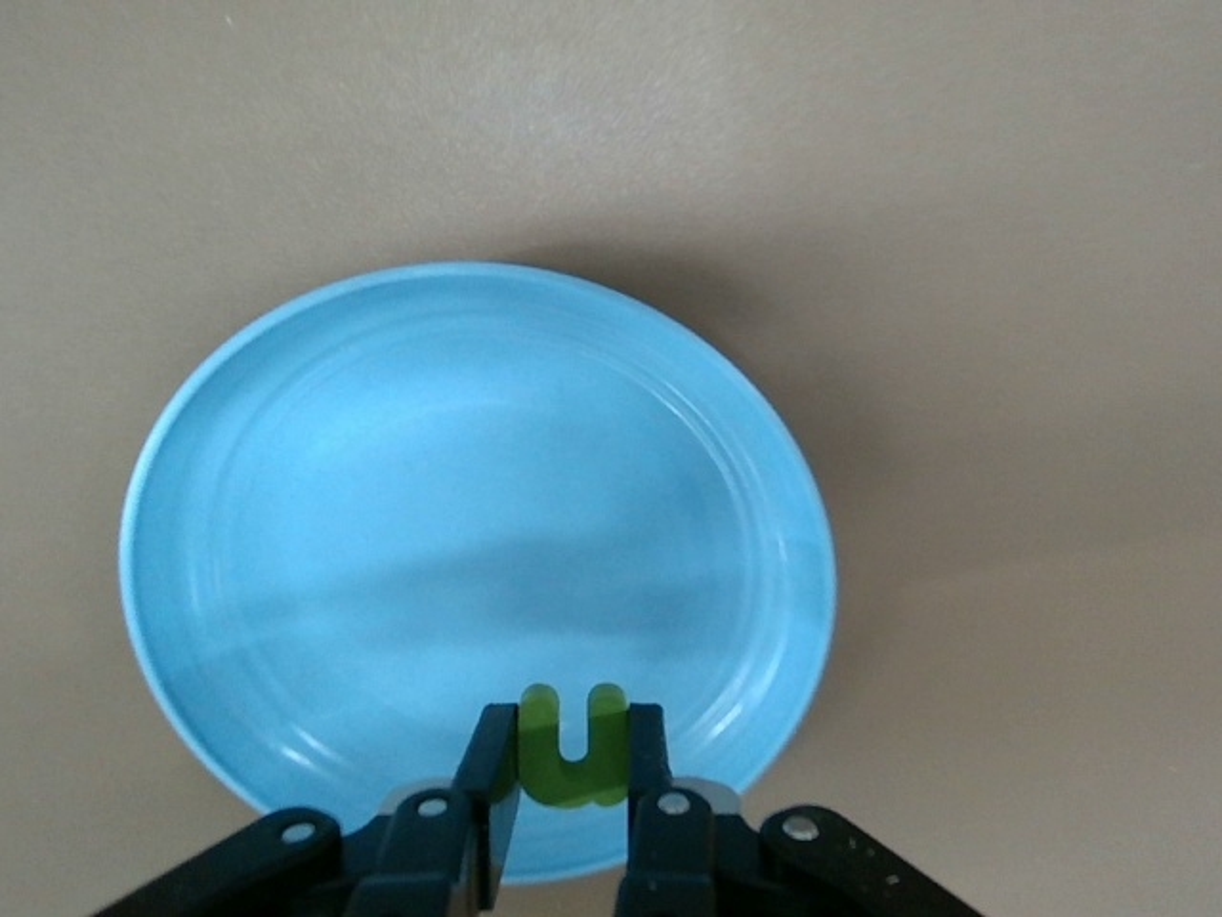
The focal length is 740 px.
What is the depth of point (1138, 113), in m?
0.193
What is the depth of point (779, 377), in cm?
21.3
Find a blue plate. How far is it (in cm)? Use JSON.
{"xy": [451, 486], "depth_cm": 21.4}
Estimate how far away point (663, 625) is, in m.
0.230
